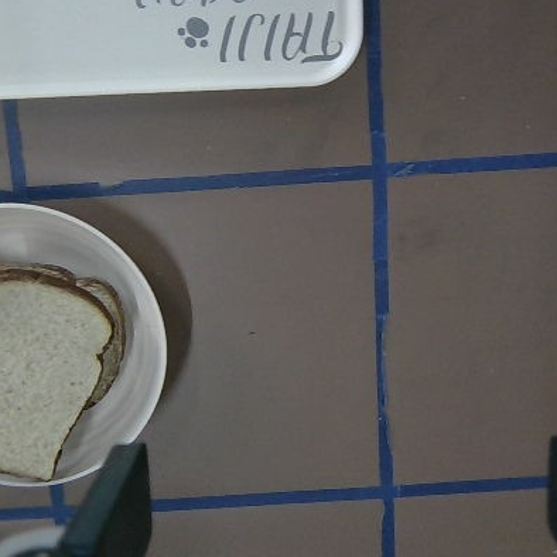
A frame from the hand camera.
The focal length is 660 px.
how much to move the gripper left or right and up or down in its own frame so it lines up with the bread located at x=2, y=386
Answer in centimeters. You'd move 20.2 cm to the left and 8.0 cm down.
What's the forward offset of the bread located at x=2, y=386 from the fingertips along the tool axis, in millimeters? Around 256 mm to go.
